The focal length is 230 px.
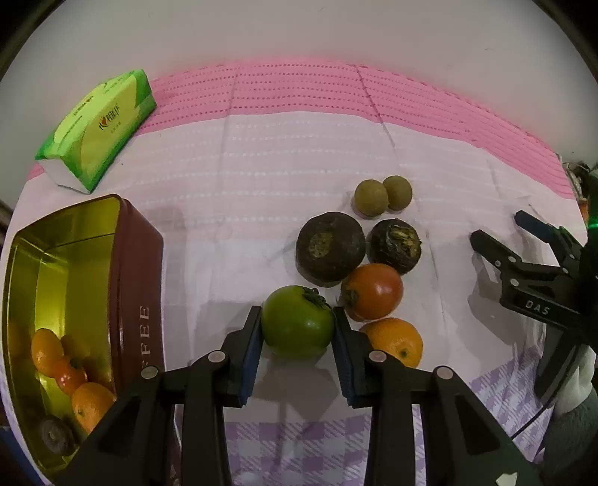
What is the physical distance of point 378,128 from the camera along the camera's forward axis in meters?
0.197

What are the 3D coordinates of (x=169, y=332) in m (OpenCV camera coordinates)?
(-0.081, 0.049, 0.123)

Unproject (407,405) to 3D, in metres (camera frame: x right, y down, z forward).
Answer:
(0.032, 0.044, 0.051)

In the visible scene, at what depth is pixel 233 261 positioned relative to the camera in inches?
5.55

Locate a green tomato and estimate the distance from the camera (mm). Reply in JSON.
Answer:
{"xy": [297, 323], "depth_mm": 97}

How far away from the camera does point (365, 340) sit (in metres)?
0.088

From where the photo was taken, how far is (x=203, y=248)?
143 mm

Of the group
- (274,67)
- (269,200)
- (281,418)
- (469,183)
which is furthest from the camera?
(274,67)

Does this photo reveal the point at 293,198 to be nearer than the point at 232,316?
No

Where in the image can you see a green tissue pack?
(101, 125)

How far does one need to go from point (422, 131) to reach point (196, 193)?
0.239 m

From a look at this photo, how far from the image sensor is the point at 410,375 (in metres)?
0.068

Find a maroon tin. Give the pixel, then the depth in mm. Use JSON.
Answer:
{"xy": [140, 284], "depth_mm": 108}

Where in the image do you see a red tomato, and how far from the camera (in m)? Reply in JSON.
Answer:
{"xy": [373, 291], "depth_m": 0.113}

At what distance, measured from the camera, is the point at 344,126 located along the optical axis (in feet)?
0.629

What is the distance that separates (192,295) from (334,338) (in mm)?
89

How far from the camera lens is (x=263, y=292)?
0.445ft

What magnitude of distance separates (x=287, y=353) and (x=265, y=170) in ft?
0.426

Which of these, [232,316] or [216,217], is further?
[216,217]

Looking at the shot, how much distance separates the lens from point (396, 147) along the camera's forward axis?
0.188 meters
